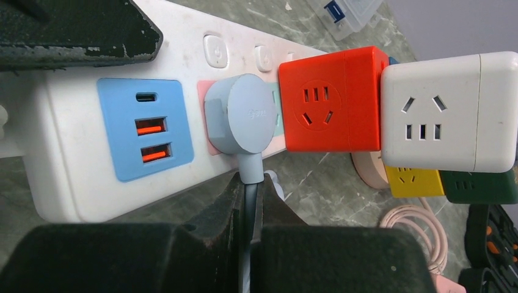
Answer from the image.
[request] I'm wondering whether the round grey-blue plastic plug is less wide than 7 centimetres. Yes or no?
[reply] yes
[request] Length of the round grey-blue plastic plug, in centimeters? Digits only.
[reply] 4.8
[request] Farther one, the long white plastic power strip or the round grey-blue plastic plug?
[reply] round grey-blue plastic plug
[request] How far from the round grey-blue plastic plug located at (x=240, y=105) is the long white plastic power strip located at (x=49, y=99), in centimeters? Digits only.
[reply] 6.4
